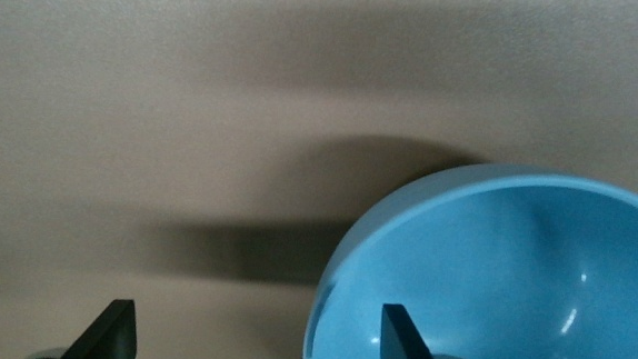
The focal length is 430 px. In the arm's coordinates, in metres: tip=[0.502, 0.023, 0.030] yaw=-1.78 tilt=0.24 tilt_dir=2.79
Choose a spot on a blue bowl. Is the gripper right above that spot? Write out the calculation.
Blue bowl: pixel (505, 282)
Spot straight below the gripper: (266, 272)
Offset right in the image ≈ 0.107 m
Offset up in the image ≈ -0.001 m
Image right, in the arm's axes = (cos(yaw), sin(yaw)) = (cos(-1.78), sin(-1.78)) = (-0.208, -0.978)
Image up, in the arm's axes = (-sin(yaw), cos(yaw)) = (0.978, -0.208)
Move = offset right · image right + offset up · image up = 0.107 · (-0.208, -0.978) + (-0.001) · (0.978, -0.208) = (-0.023, -0.104) m
Goal = tip + move = (0.502, 0.023) + (-0.023, -0.104) = (0.479, -0.081) m
Length of the move = √((-0.023)² + (-0.104)²) = 0.107 m
Lined up (within 0.02 m)? 0.107 ≥ 0.02, so no
